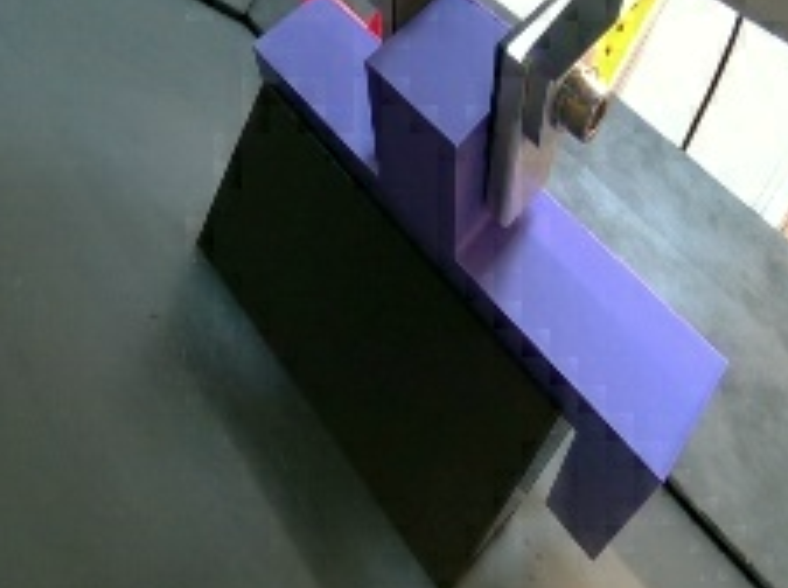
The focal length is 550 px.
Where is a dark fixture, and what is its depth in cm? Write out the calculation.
Position in the image: (341, 393)
Edges: (301, 386), (435, 273)
Size in pixels = sqrt((435 - 301)^2 + (386 - 273)^2) = 175 px
Actual size: about 5.0 cm
Depth = focal length * actual size / size in pixels = 550 * 5.0 / 175 = 15.7 cm
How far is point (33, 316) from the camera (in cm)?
12.2
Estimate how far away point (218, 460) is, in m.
0.127
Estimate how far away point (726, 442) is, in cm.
34.0
